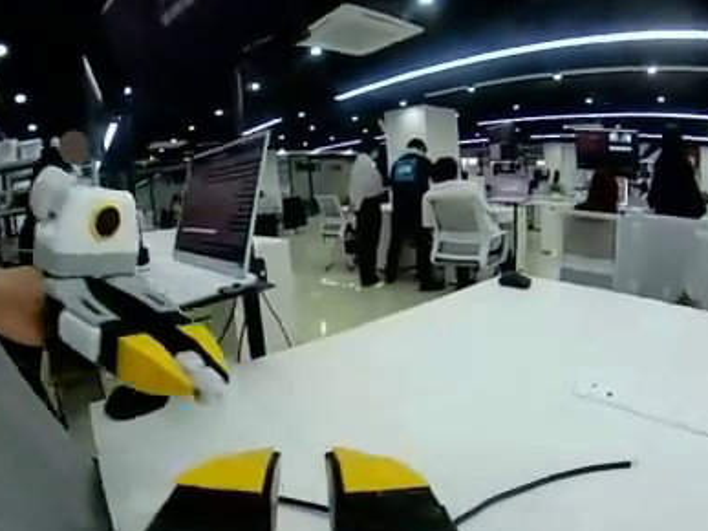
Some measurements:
deeper of the spot at <4, 156> and the spot at <551, 293>: the spot at <4, 156>
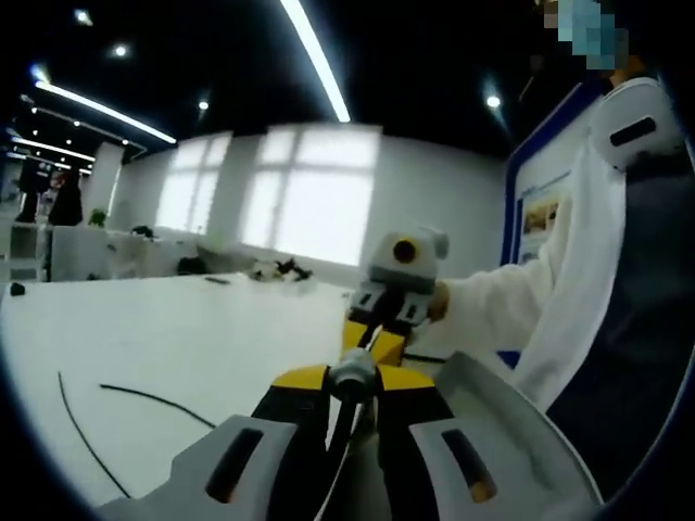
deeper of the spot at <389, 172> and the spot at <265, 275>: the spot at <389, 172>
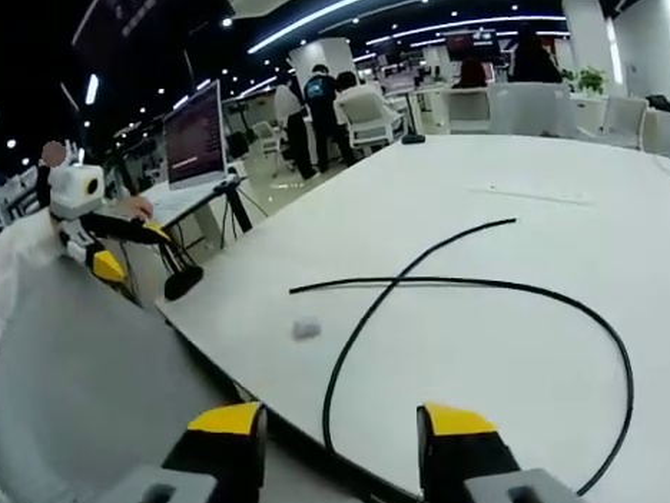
deeper of the spot at <470, 182> and the spot at <212, 336>: the spot at <470, 182>
